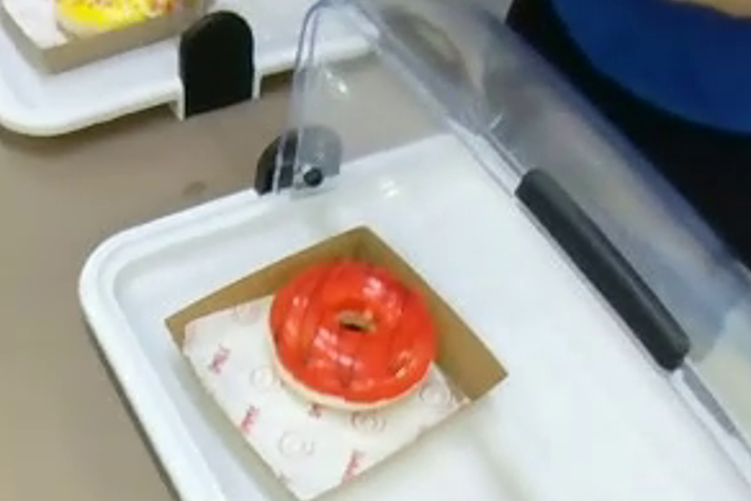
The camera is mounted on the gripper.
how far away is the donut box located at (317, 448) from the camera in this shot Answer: About 48.8 cm
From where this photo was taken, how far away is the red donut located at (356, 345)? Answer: About 48.5 cm
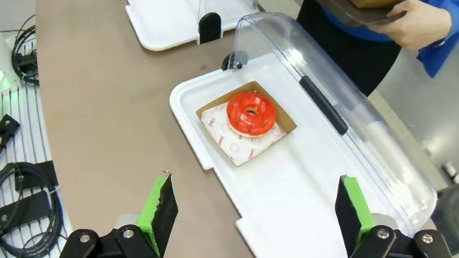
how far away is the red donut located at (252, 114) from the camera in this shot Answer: About 53.9 cm
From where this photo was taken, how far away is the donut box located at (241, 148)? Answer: About 52.9 cm
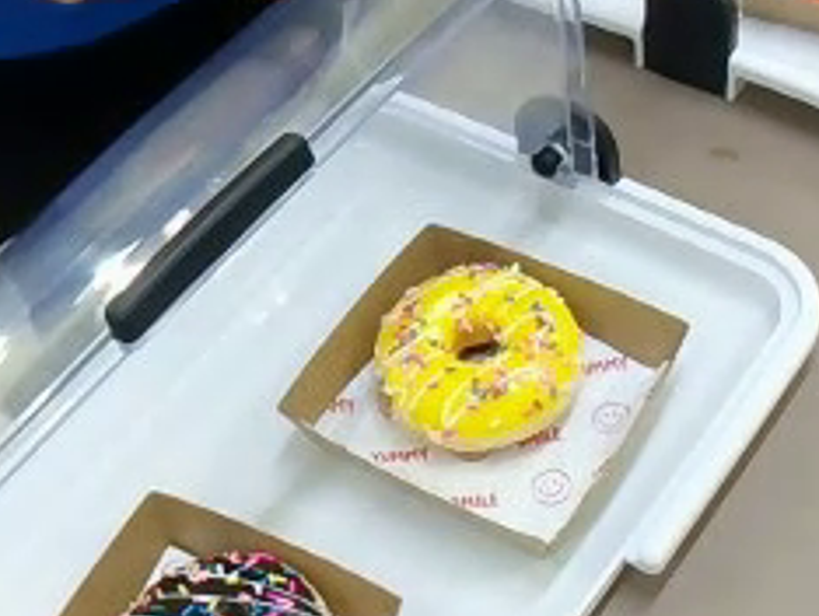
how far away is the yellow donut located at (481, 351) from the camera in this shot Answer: About 58.4 cm
